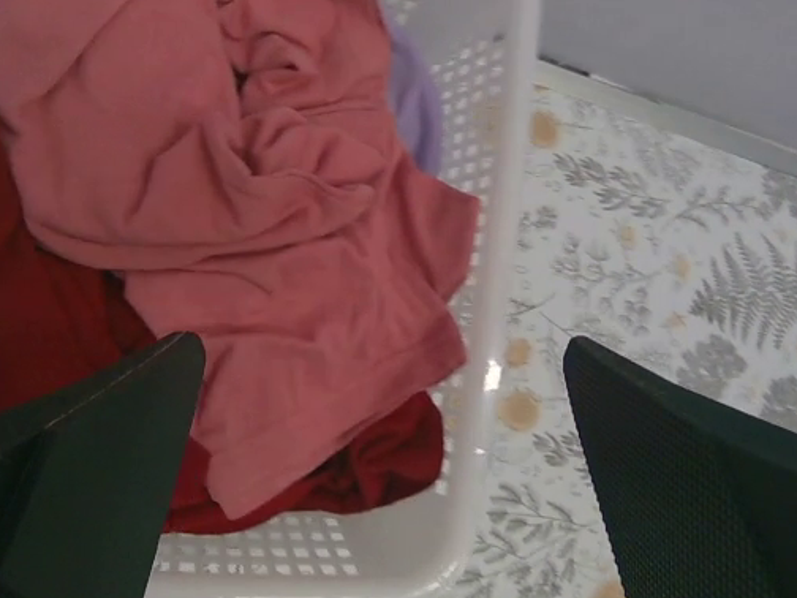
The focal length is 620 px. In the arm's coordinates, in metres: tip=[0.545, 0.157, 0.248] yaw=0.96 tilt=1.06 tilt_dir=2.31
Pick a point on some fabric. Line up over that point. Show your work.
Fabric: pixel (268, 219)
Spot straight below the gripper: (266, 353)
Error right in the picture ≈ -0.007 m
Error up in the picture ≈ 0.054 m
Picture right, in the arm's axes = (cos(yaw), sin(yaw)) = (cos(0.96), sin(0.96)) = (0.574, 0.819)
Picture up, in the arm's axes = (-sin(yaw), cos(yaw)) = (-0.819, 0.574)
Move = error right * picture right + error up * picture up = -0.007 * (0.574, 0.819) + 0.054 * (-0.819, 0.574) = (-0.048, 0.025) m
Goal = tip + move = (0.545, 0.157) + (-0.048, 0.025) = (0.497, 0.182) m
Length of the move = sqrt((-0.048)^2 + 0.025^2) = 0.054 m
Already lined up (within 0.02 m)? 0.054 >= 0.02, so no
